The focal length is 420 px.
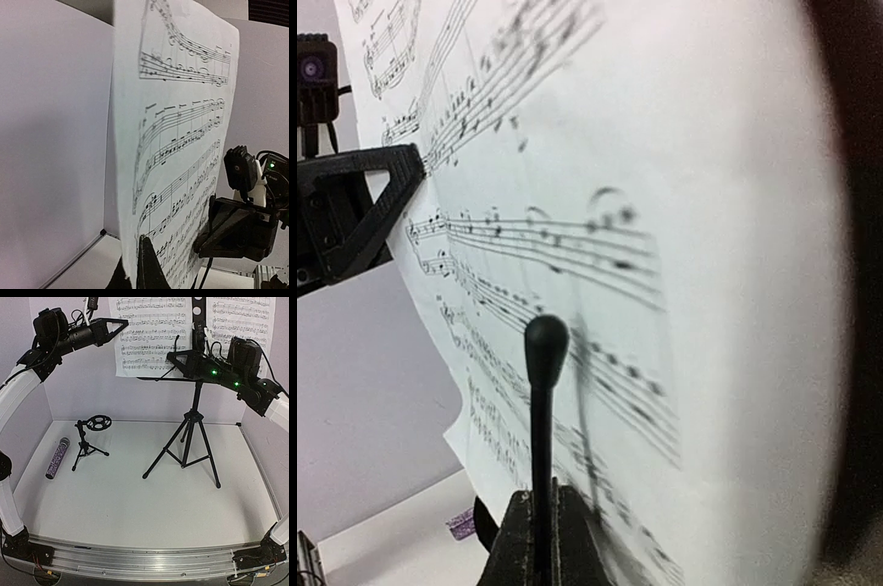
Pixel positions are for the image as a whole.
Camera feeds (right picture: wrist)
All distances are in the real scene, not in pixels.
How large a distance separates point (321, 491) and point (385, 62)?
2.565 feet

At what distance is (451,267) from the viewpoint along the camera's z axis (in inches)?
5.87

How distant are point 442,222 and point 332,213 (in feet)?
0.264

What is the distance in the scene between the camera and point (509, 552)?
65 millimetres

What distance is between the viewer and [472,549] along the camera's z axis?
0.599 meters

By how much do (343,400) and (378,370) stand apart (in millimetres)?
84

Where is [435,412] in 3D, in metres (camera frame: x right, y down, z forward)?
(-0.291, 0.229, 0.741)

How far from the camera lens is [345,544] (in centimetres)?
60.6

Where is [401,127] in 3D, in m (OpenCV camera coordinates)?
(-0.075, -0.068, 0.149)

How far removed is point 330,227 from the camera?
18.2 centimetres

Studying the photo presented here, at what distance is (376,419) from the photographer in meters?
0.664

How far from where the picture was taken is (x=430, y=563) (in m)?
0.571

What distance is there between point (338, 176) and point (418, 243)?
6.1 centimetres

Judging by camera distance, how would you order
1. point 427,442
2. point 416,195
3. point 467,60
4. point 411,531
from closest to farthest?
point 467,60 → point 416,195 → point 411,531 → point 427,442

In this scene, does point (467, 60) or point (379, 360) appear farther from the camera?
point (379, 360)

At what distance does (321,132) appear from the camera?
192mm

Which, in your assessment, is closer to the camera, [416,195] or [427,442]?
[416,195]
